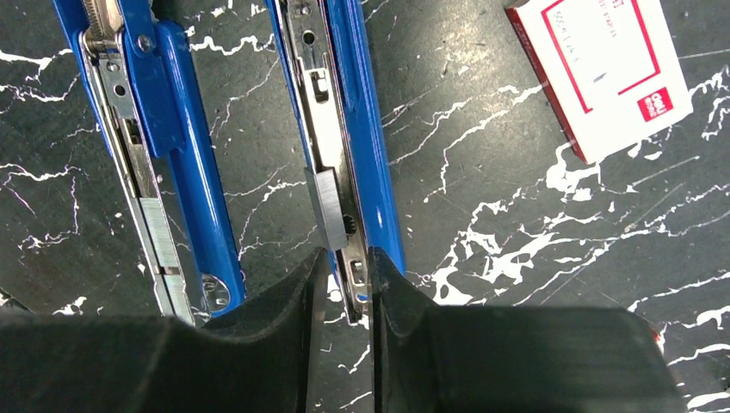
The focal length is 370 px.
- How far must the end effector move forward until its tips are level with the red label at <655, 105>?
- 0.033 m
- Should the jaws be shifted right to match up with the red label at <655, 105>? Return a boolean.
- True
